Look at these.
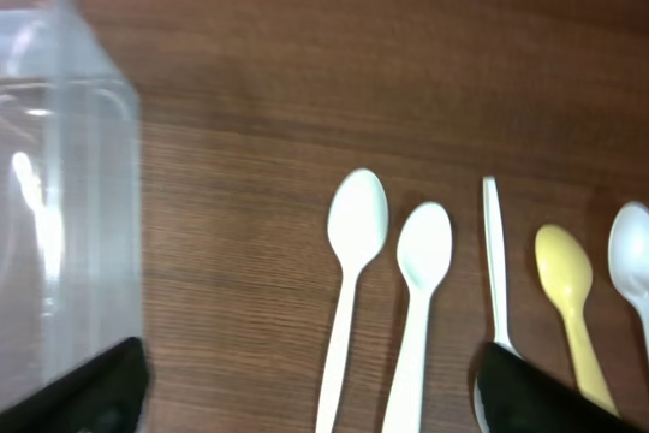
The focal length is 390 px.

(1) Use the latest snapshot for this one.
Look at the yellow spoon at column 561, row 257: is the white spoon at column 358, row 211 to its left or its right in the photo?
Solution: left
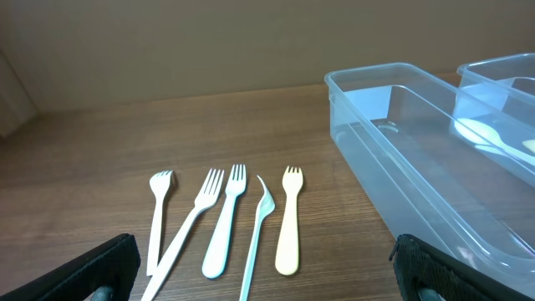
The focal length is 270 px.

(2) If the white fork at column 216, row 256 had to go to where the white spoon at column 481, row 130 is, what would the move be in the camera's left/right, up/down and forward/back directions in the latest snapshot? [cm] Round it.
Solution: 30 to the right, 13 up, 4 forward
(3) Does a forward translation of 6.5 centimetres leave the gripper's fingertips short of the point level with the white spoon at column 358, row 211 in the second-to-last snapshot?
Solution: Yep
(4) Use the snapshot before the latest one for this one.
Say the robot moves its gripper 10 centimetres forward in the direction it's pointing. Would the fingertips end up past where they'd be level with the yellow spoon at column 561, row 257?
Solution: Nope
